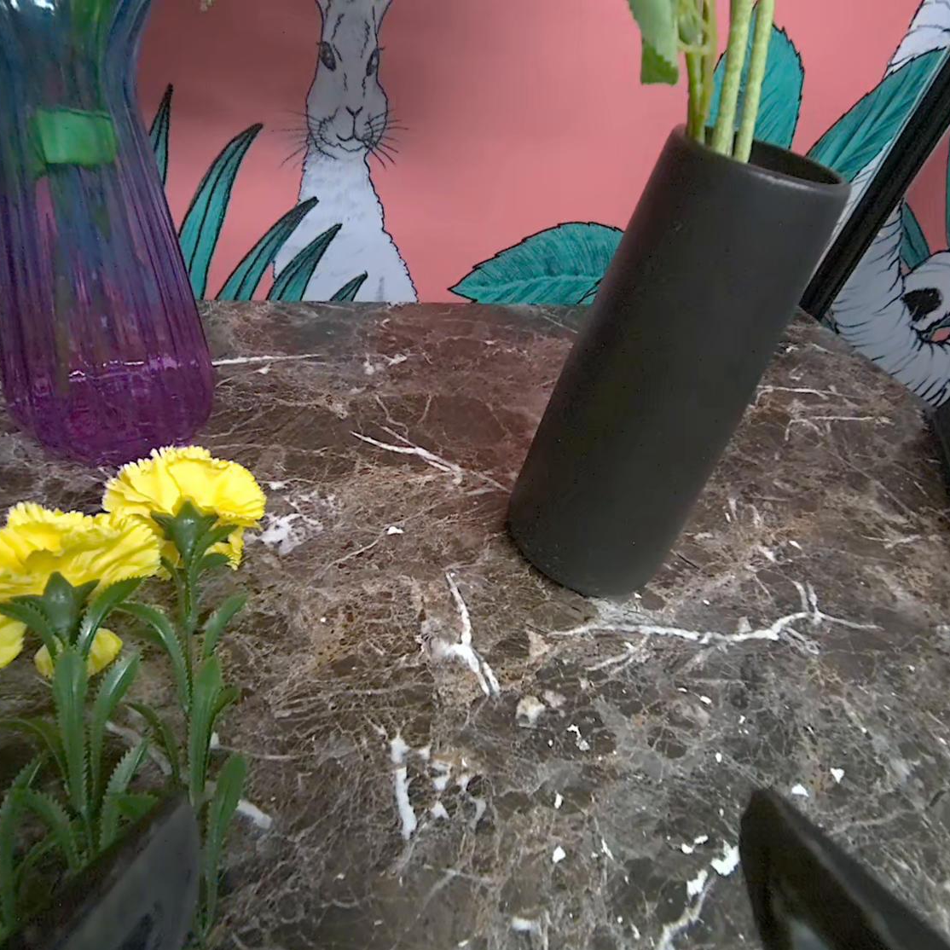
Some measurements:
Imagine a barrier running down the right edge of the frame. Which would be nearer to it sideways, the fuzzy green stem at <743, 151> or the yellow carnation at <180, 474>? the fuzzy green stem
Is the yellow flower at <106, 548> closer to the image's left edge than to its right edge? yes
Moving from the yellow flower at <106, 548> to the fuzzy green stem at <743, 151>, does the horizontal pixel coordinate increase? yes
